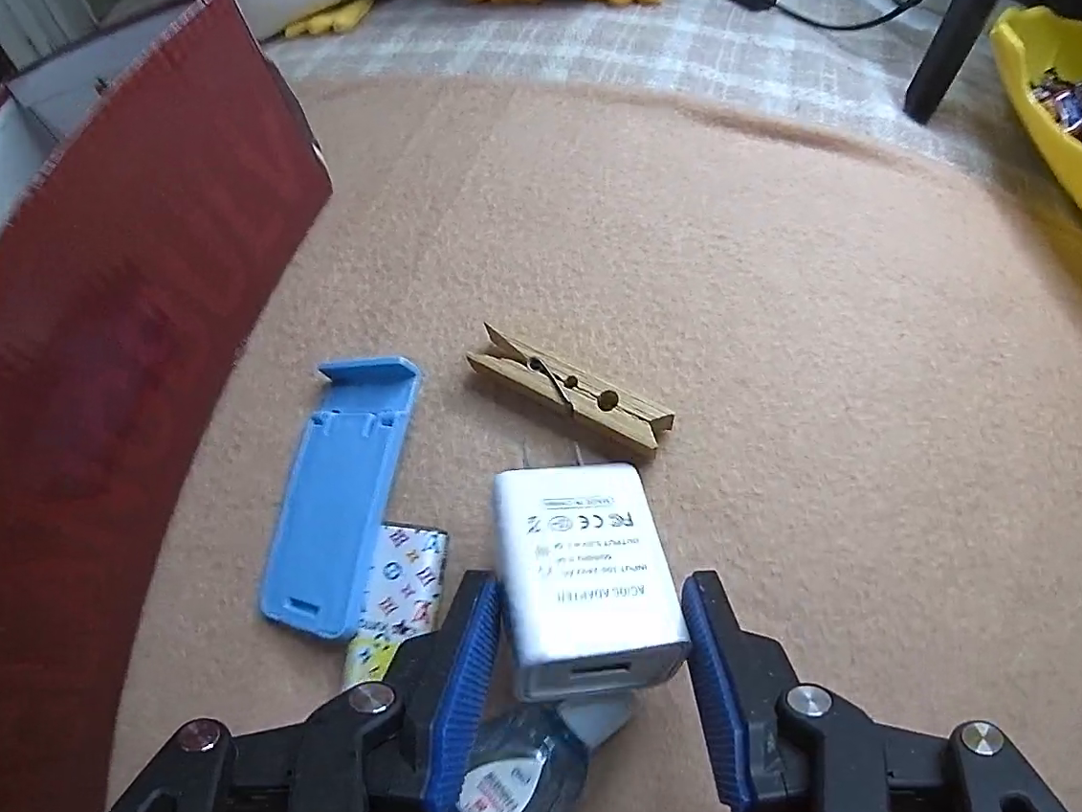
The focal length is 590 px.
<question>Compute the real length of the white charger at (593, 609). Measure in mm. Number only.</question>
<answer>48</answer>
<question>Is the breadth of the white charger at (593, 609) smaller than 20 millimeters?</question>
<answer>Nope</answer>
<question>distance from camera to the white charger at (593, 609) in mm? Number only.</question>
<answer>107</answer>
